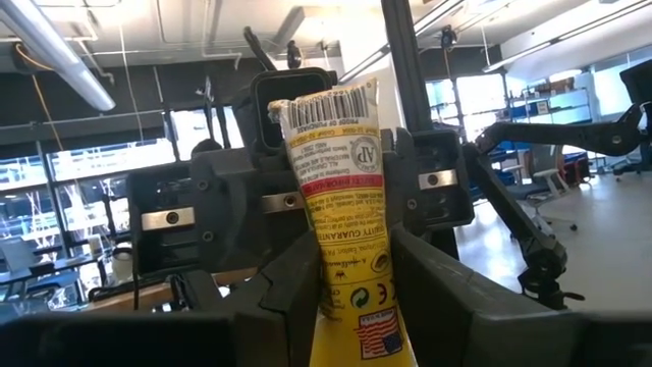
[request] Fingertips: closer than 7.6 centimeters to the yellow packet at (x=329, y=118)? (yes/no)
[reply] Yes.
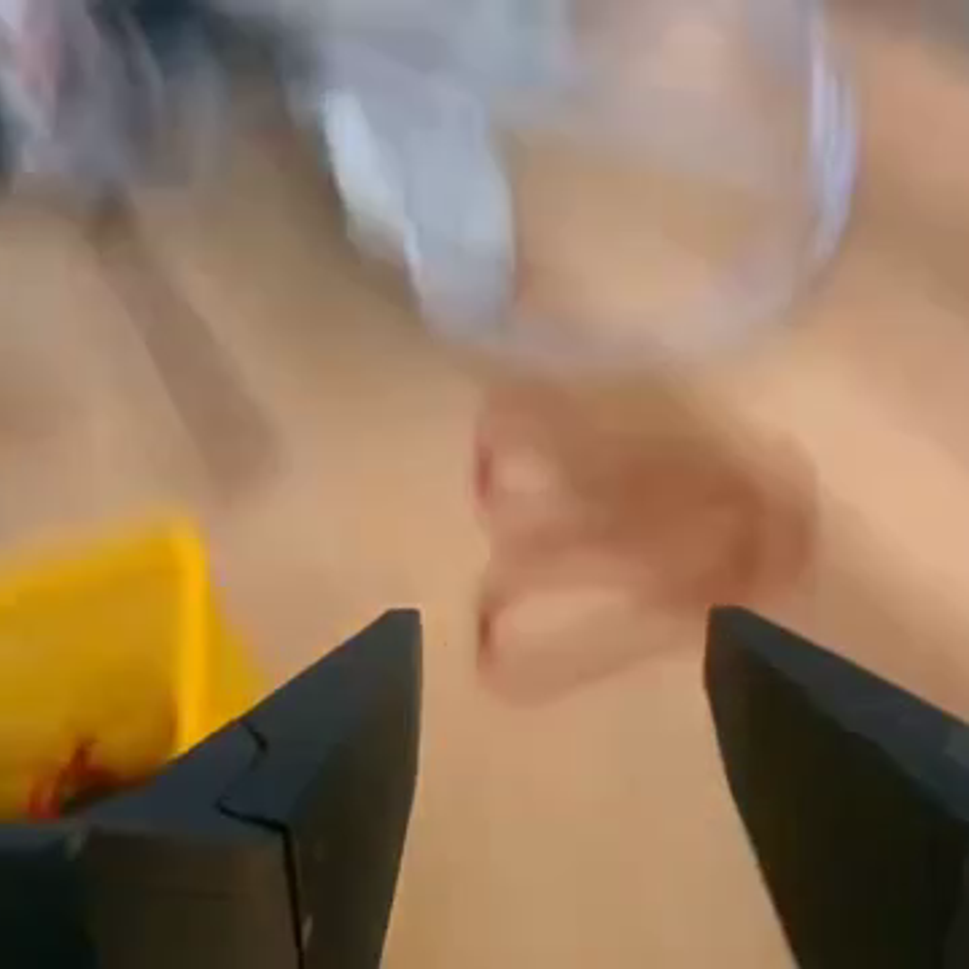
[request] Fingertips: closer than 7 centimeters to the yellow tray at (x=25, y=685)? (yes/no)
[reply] No.
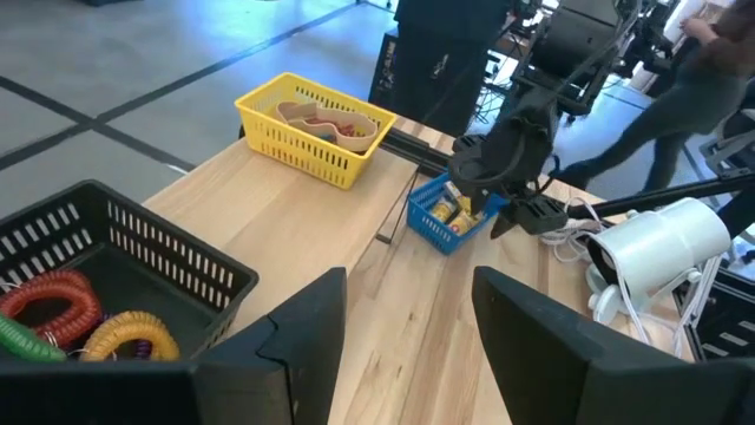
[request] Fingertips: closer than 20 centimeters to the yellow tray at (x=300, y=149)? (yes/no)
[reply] No.
